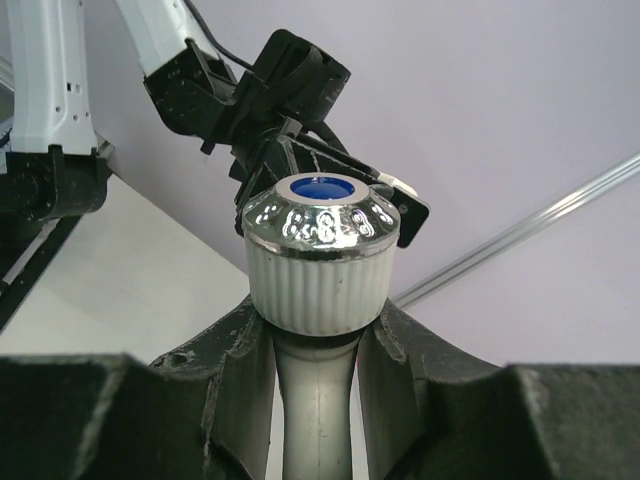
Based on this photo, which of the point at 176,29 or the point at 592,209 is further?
the point at 592,209

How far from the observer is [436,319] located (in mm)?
930

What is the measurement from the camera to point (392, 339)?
0.290 ft

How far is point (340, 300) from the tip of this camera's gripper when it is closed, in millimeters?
59

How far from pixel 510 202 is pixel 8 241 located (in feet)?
2.935

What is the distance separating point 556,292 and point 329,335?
0.843 meters

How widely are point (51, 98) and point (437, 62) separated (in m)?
0.584

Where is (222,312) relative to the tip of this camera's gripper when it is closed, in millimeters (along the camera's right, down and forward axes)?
(-179, 114, 552)

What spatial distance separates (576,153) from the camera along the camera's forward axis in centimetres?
81.9

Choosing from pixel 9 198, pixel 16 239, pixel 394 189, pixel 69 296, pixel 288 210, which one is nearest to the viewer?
pixel 288 210

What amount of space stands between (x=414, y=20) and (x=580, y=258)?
57.6cm

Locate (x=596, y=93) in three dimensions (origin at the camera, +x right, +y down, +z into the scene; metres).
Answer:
(0.528, -0.283, 0.747)

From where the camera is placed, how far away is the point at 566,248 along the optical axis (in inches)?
32.74

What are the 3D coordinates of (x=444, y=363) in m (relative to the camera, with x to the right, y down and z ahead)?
(0.022, 0.023, 0.071)

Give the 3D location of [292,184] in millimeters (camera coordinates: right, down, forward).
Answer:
(-8, -14, 102)

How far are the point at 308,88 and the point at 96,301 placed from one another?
0.396 m

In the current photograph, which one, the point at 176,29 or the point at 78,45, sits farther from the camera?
the point at 78,45

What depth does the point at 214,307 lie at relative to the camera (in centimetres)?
69.0

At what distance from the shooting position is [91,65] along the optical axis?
0.637m

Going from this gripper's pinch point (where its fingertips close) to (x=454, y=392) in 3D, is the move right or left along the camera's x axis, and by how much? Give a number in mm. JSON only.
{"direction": "right", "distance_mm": 17}

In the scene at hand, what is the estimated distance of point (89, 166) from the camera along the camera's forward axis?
0.419 metres

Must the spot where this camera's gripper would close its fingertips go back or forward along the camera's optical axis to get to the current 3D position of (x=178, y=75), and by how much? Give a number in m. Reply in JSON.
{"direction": "forward", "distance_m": 0.176}

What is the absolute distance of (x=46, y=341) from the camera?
0.423 meters

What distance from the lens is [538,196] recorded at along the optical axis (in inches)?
34.38

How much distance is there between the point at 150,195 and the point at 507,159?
737 millimetres

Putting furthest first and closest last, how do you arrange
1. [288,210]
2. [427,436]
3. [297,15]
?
[297,15] → [288,210] → [427,436]
